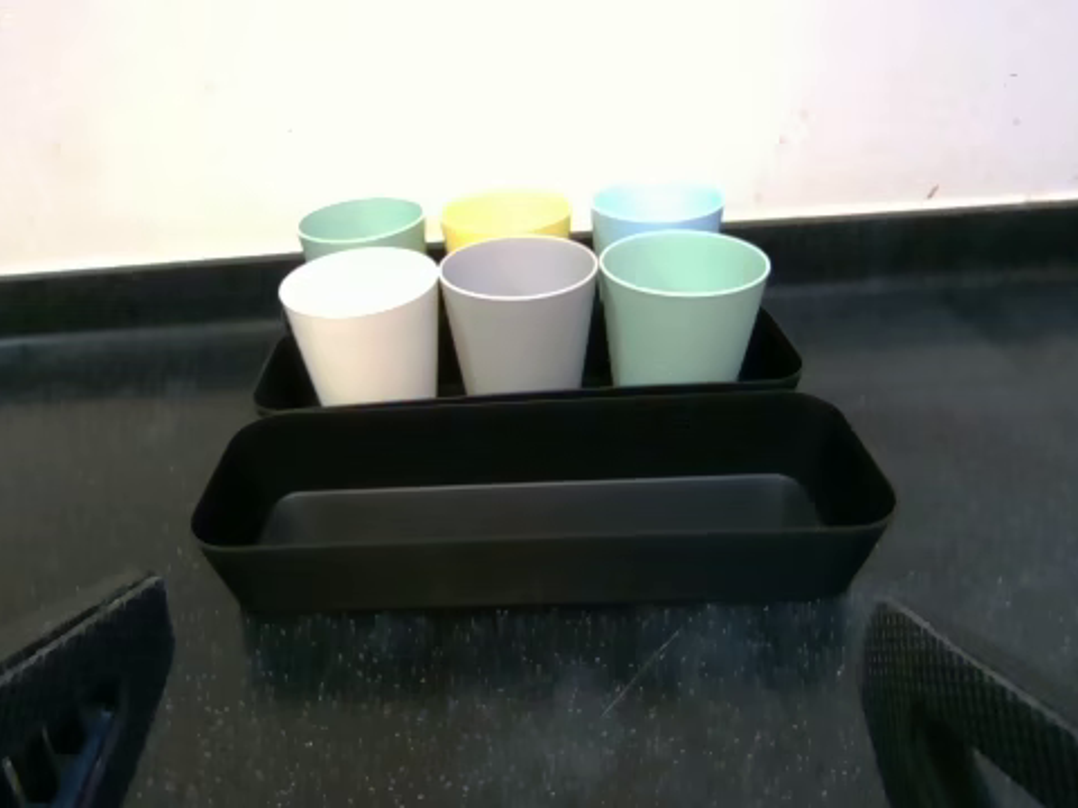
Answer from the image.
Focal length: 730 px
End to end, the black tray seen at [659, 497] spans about 0.263 metres.
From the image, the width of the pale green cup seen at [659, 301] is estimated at 0.064 metres.
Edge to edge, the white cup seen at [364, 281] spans 0.065 metres.
